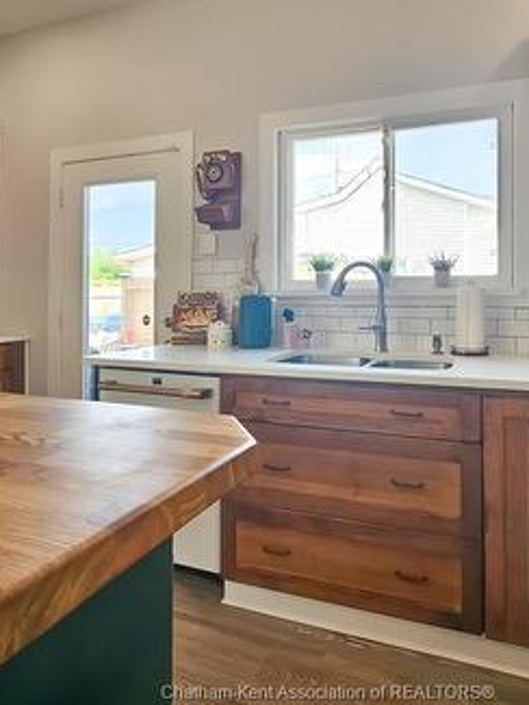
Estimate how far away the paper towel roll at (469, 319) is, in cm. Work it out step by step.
Edges: (466, 284), (470, 355)
Actual size: about 29.8 cm
Apparent size = sqrt((470 - 466)^2 + (355 - 284)^2) = 71 px
Focal length: about 530 px
Distance = focal length * actual size / apparent size = 530 * 29.8 / 71 = 222.5 cm
